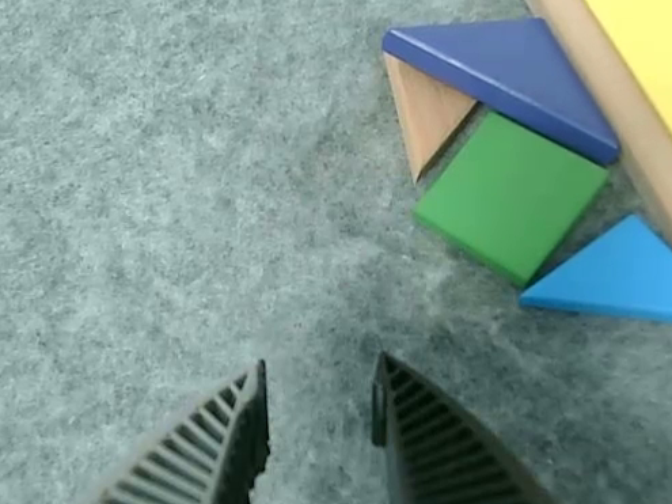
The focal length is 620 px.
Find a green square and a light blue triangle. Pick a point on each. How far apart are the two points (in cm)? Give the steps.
Green square: at (512, 196), depth ~ 14.8 cm
Light blue triangle: at (634, 276), depth ~ 13.5 cm
Offset in the image plane ~ 2.9 cm
Depth offset = 14.8 - 13.5 = 1.3 cm
Straight-line distance = sqrt(offset in the image plane**2 + depth offset**2) = sqrt(2.9**2 + 1.3**2) = 3.2 cm
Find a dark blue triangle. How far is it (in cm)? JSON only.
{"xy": [504, 71], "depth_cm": 15.6}
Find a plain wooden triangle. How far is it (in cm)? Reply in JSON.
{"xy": [425, 112], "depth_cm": 16.3}
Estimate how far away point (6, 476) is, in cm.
16.7
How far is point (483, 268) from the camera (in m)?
0.152
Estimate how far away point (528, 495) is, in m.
0.086
